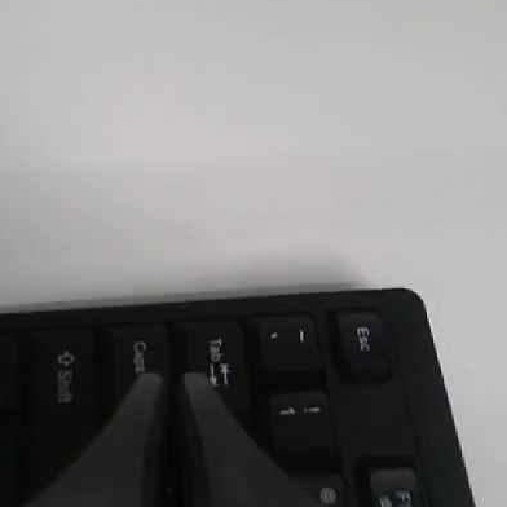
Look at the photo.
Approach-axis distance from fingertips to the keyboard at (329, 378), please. 4.1 centimetres
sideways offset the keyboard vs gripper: right by 4.1 centimetres
